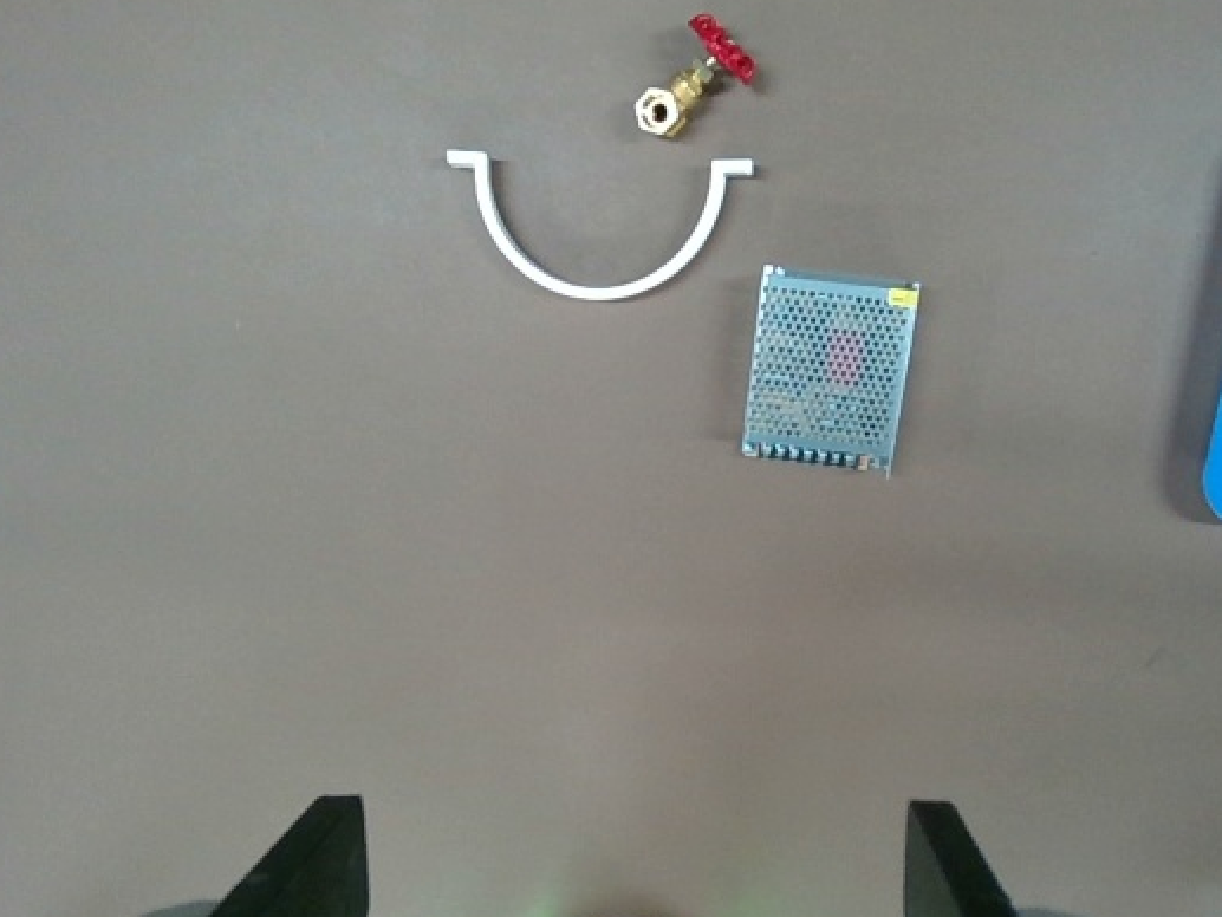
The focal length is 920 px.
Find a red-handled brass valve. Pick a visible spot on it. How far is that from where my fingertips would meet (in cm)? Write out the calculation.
Where the fingertips would meet: pixel (635, 850), depth ≈ 16.4 cm
Red-handled brass valve: pixel (667, 105), depth ≈ 56.8 cm
Forward = object depth − fingertip depth = 56.8 − 16.4 = 40.4 cm
Right of the fingertips ≈ -0.5 cm
Down from the fingertips ≈ -31.0 cm
Total distance = √(forward² + right² + down²) = √(40.4² + (-0.5)² + (-31.0)²) = 50.9 cm
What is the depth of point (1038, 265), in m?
0.609
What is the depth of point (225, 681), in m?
0.715
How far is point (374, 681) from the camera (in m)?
0.708
